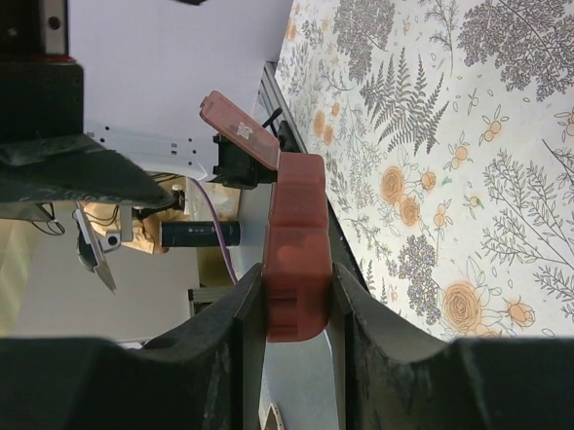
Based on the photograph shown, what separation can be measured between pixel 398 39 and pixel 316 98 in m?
0.206

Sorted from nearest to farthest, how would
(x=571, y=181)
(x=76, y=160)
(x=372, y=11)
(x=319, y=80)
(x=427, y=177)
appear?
(x=76, y=160) < (x=571, y=181) < (x=427, y=177) < (x=372, y=11) < (x=319, y=80)

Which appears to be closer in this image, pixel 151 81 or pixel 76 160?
pixel 76 160

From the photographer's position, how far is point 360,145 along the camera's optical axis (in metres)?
0.467

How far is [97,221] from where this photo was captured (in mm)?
952

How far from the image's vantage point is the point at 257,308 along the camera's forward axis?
10.4 cm

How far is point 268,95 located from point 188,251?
2.163m

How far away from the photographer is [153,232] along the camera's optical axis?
102.1cm

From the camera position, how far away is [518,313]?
0.852ft

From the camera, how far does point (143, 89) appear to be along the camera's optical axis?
0.829m

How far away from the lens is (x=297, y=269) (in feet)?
0.397

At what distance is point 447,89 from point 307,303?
0.922 feet

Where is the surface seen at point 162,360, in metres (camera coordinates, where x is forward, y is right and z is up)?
(0.043, -0.014, -0.016)

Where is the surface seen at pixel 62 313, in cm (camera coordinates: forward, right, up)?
(233.8, -136.2, -60.2)

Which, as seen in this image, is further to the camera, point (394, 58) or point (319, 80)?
point (319, 80)

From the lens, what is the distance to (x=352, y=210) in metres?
0.483

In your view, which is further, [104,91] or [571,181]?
[104,91]

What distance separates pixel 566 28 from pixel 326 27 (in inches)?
14.99

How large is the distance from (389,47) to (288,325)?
0.376 m

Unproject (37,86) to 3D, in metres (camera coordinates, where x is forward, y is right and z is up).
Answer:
(0.191, -0.122, 0.063)

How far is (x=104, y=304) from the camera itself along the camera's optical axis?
7.972ft

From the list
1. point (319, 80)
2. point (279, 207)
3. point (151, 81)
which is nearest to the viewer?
point (279, 207)

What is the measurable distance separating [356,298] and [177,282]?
2.694 meters
